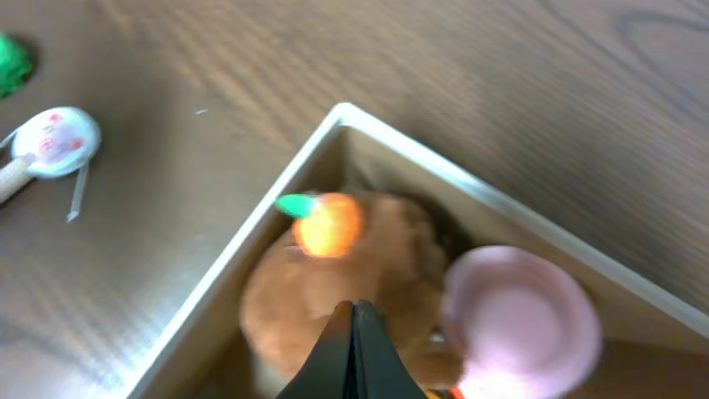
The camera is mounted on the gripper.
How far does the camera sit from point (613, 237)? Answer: Approx. 238 millimeters
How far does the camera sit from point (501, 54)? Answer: Approx. 274 millimeters
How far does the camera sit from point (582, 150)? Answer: Approx. 254 millimeters
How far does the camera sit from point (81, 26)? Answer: Approx. 281 millimeters
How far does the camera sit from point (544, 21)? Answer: Approx. 282 millimeters
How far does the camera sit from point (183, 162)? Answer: Approx. 251 millimeters
